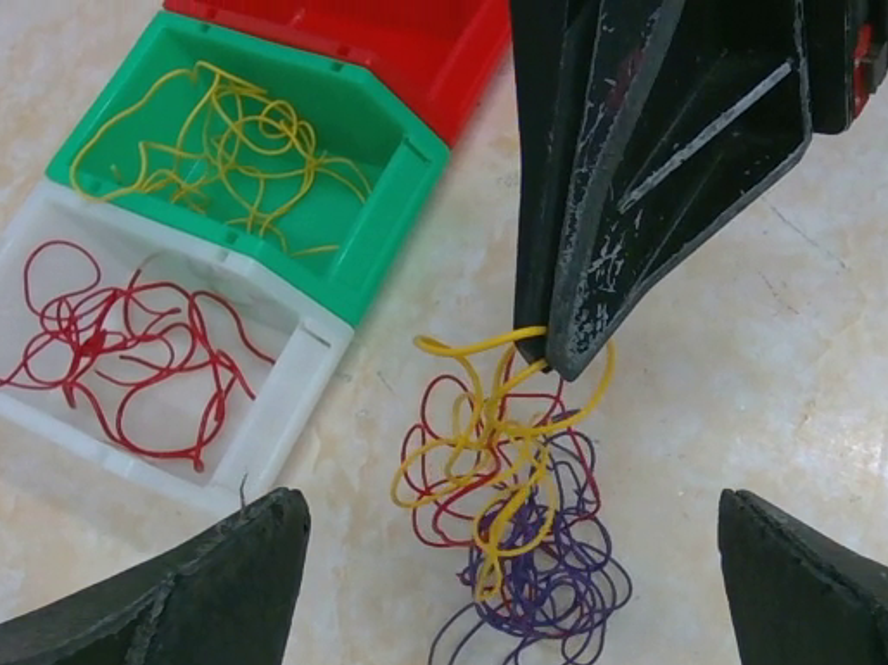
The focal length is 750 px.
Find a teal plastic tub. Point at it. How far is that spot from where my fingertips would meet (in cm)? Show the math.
Where the fingertips would meet: pixel (509, 512), depth ≈ 14.9 cm
Teal plastic tub: pixel (332, 249), depth ≈ 42.3 cm
Ahead = object depth - fingertip depth = 42.3 - 14.9 = 27.4 cm
Right of the fingertips ≈ -10.1 cm
Down from the fingertips ≈ -11.3 cm
Distance = √(ahead² + right² + down²) = √(27.4² + (-10.1)² + (-11.3)²) = 31.3 cm
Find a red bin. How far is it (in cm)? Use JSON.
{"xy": [429, 44], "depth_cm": 49.6}
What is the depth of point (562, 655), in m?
0.367
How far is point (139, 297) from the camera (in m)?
0.444
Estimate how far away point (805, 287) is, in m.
0.411
